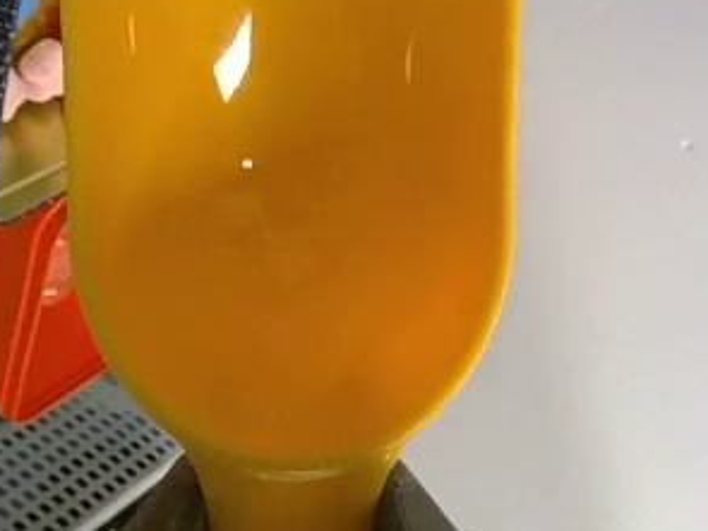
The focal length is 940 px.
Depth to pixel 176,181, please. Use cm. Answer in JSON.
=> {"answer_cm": 10}
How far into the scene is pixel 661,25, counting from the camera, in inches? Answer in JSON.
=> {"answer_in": 20}
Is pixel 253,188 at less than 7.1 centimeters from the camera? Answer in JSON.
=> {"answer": false}
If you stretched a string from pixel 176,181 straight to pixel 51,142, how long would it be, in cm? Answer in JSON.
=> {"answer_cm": 25}
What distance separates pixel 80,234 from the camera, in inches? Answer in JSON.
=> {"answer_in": 4}
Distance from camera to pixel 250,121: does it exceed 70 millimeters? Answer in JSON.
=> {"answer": true}
